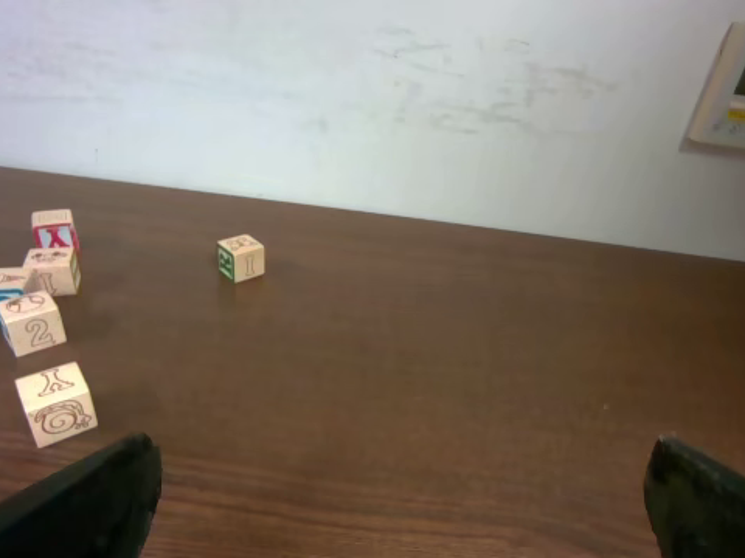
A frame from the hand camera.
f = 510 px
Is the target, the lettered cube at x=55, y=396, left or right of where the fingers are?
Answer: Left
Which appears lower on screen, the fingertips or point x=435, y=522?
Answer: Point x=435, y=522
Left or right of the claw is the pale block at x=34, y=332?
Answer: Left
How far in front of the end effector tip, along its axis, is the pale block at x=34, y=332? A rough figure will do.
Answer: Approximately 22 cm
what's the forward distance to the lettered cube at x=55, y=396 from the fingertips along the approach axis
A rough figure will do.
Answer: Approximately 15 cm
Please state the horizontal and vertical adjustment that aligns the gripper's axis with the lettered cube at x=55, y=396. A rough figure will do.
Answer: Left 19 cm / down 10 cm
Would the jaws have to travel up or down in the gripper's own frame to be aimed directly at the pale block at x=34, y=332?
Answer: Down
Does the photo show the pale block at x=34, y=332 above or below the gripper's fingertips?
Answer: Above
